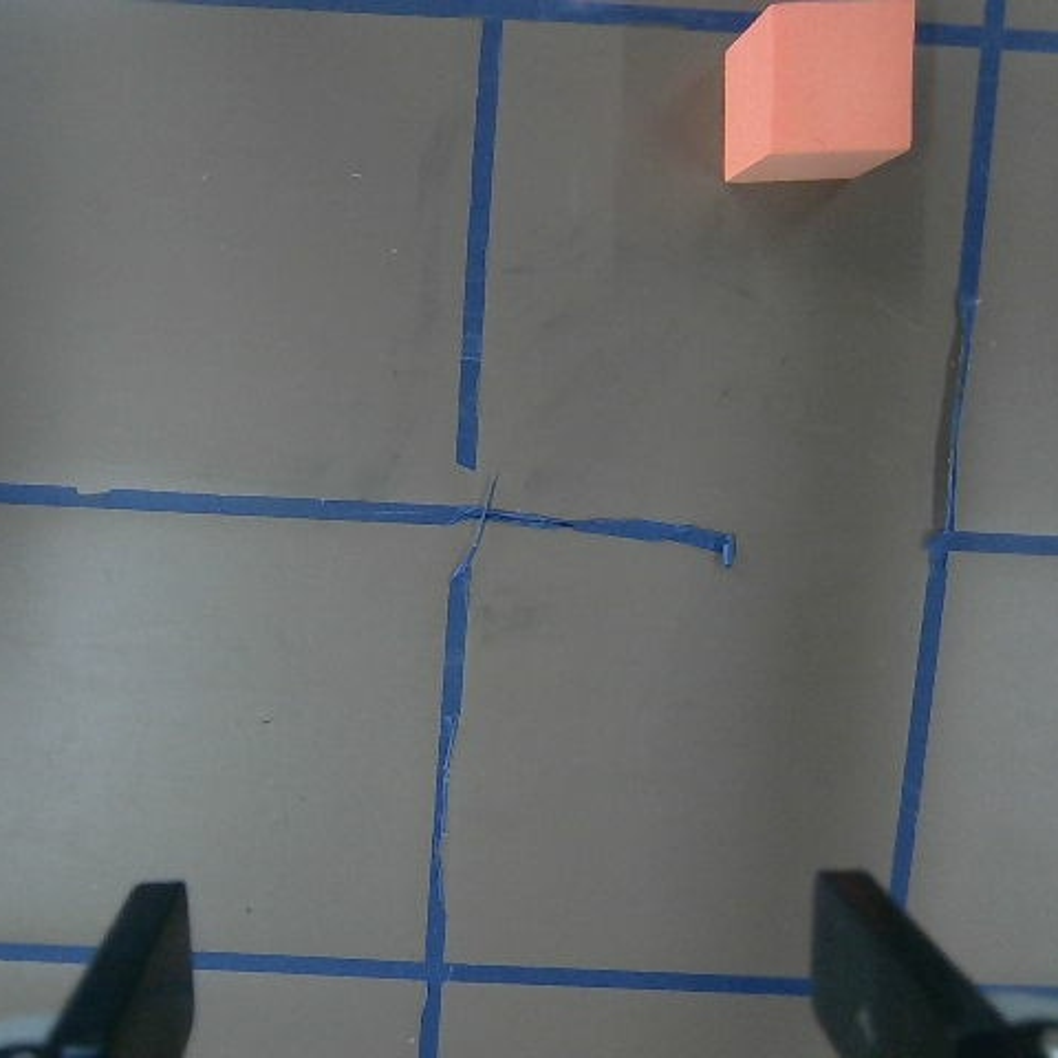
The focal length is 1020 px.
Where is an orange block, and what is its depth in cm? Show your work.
Pixel: (823, 91)
Opposite edges: (724, 92), (913, 92)
Apparent span = 913 − 724 = 189 px
True span ≈ 8.2 cm
Distance = focal length × true span ÷ apparent span = 1020 × 8.2 ÷ 189 = 44.3 cm
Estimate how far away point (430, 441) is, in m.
0.499
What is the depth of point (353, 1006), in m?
0.533
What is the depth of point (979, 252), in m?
0.490
